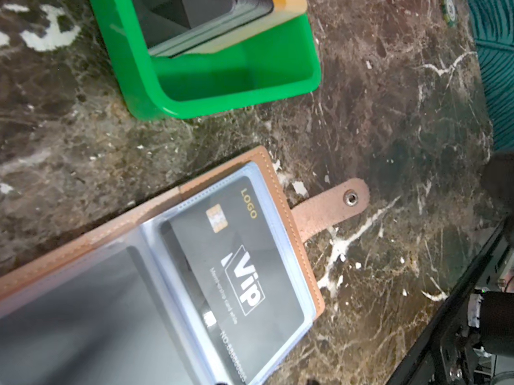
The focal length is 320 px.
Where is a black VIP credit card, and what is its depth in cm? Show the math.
Pixel: (220, 242)
Opposite edges: (202, 200), (274, 355)
Size in the image = sqrt((274 - 202)**2 + (355 - 200)**2) = 171 px
Real size ~ 8.5 cm
Depth = focal length * real size / size in the image = 320 * 8.5 / 171 = 15.9 cm
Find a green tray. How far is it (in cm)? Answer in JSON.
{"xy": [265, 70], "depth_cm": 17.8}
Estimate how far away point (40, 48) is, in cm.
12.1
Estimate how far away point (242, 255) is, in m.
0.162
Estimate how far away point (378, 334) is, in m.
0.252
